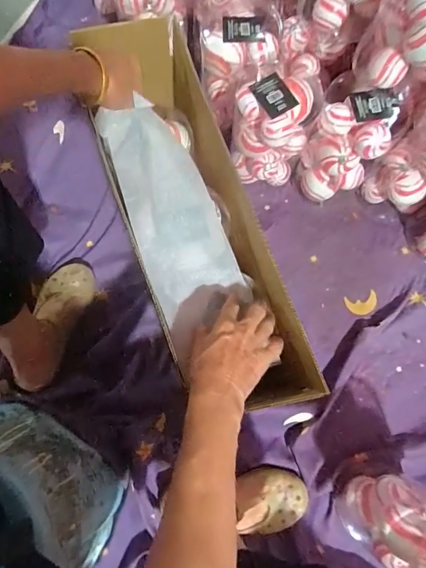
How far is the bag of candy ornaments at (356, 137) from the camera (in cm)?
63.6
